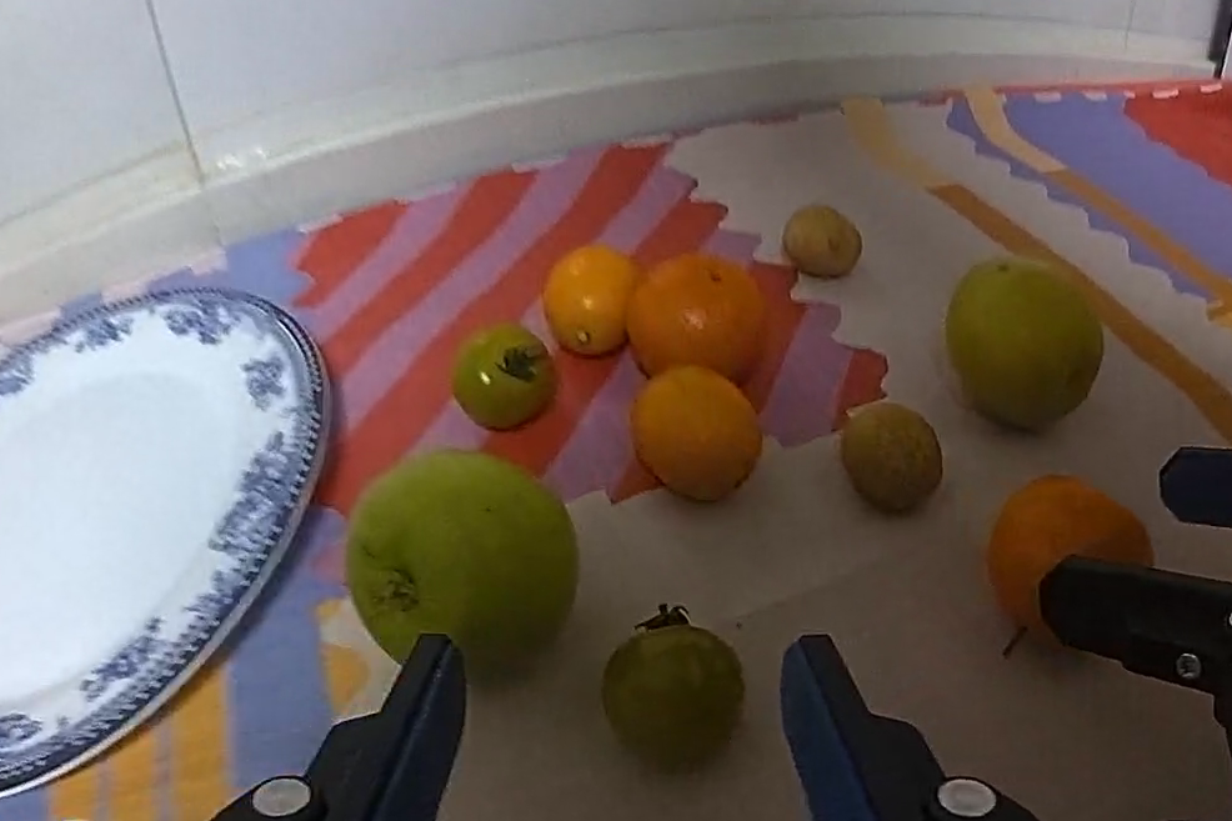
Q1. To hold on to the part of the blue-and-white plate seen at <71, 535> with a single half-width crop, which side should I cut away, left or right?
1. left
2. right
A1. 2

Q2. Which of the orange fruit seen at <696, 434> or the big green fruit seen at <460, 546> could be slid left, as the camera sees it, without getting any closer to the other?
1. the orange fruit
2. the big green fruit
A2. 2

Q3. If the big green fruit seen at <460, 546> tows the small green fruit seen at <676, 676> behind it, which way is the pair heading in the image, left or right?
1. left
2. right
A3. 1

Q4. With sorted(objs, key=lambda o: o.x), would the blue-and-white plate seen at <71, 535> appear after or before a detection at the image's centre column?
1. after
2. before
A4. 2

